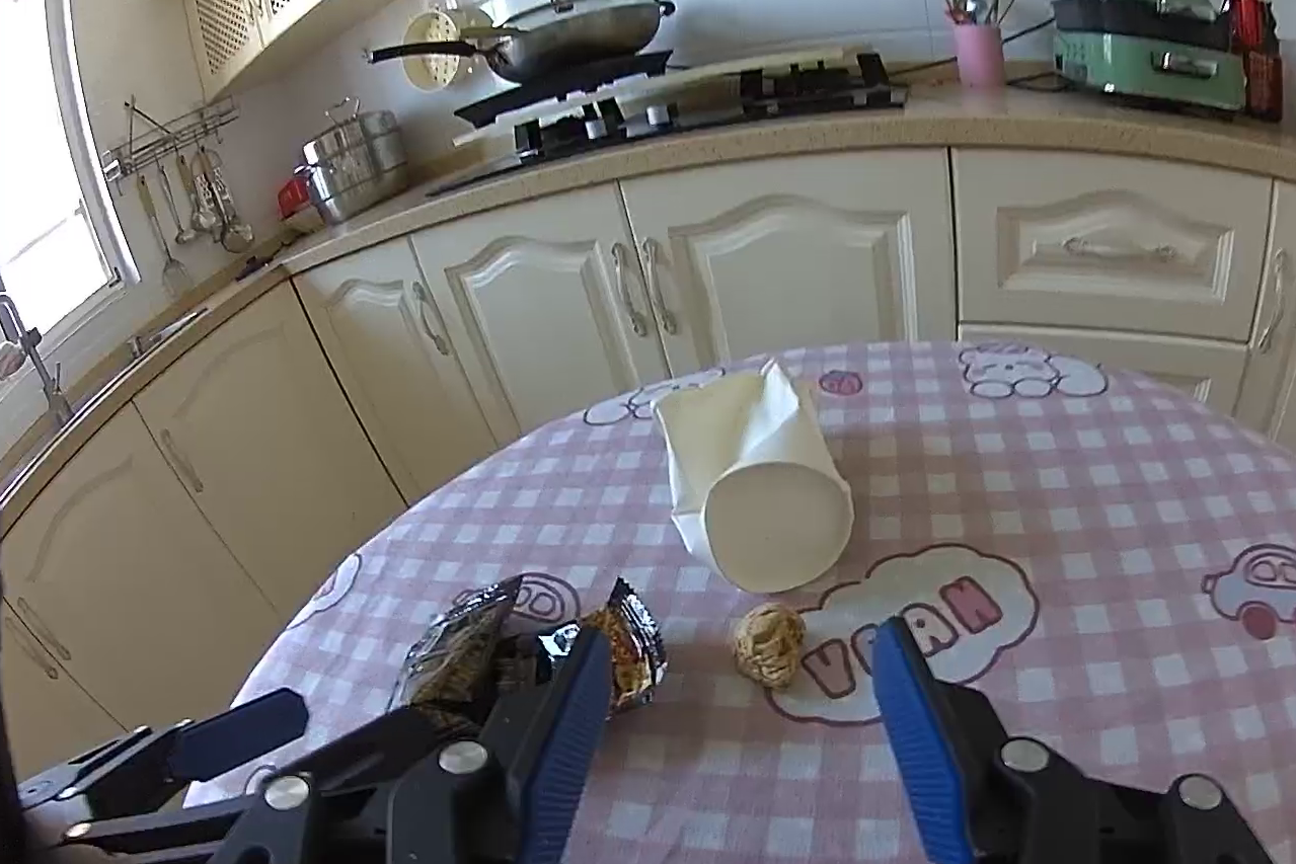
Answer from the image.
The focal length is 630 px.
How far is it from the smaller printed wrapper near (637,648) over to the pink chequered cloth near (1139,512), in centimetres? About 19.7 centimetres apart.
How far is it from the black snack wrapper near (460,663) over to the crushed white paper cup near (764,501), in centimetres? About 11.6 centimetres apart.
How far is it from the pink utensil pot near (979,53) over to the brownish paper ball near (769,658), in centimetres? About 103.4 centimetres apart.
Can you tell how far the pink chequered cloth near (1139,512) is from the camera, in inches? It's 8.3 inches away.
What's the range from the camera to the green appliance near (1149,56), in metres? I'd say 0.505 metres.
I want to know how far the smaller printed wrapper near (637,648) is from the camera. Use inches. Somewhere near 7.6 inches.
